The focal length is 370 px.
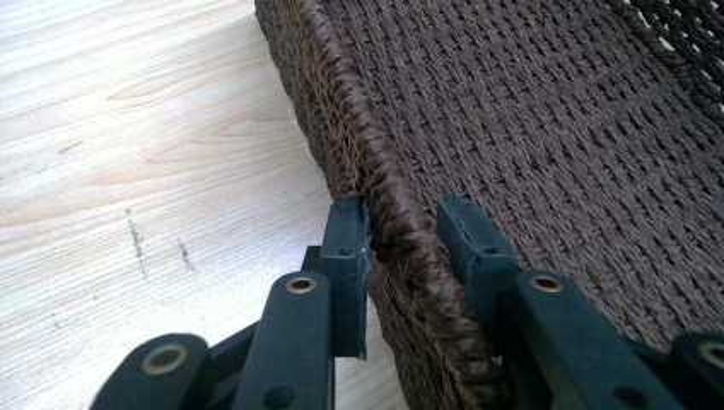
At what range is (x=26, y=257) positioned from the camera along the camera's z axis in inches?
7.33

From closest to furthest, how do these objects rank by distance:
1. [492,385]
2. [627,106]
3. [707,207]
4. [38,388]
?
[492,385] → [38,388] → [707,207] → [627,106]

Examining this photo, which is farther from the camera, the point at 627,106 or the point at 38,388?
the point at 627,106

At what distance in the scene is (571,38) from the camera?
10.09 inches

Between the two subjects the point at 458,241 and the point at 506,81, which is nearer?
the point at 458,241

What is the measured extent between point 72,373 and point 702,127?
37.0 centimetres

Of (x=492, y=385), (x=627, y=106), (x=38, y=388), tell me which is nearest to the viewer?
(x=492, y=385)

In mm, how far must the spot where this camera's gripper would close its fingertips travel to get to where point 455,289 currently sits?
36

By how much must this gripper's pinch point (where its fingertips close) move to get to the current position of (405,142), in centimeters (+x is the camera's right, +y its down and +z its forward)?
(1.5, -4.4, 10.1)

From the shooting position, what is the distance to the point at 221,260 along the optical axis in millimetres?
191

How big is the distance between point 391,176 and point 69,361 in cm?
17.8

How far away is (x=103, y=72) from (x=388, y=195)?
0.24m

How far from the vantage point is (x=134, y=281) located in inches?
7.26

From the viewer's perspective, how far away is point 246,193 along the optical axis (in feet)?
0.68

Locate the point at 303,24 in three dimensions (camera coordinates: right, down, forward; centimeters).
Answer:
(-2.3, -7.1, 14.5)

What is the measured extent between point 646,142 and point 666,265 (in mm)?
77

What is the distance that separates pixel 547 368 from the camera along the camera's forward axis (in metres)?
0.06

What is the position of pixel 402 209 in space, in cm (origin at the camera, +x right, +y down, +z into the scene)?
(1.0, 0.1, 9.1)

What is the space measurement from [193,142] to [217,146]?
14 millimetres

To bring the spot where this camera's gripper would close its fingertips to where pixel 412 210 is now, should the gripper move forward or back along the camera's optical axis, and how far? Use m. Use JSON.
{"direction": "back", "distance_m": 0.023}

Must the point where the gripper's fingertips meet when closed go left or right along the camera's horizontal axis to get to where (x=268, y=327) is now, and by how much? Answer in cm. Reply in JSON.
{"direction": "left", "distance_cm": 2.5}

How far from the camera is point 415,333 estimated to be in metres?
0.10

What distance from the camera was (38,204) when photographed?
0.649ft

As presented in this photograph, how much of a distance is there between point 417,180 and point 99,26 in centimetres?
24.1

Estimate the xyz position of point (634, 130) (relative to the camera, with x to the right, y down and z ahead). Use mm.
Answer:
(168, -46, 227)

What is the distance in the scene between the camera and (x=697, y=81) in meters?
0.24

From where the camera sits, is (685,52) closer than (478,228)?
No
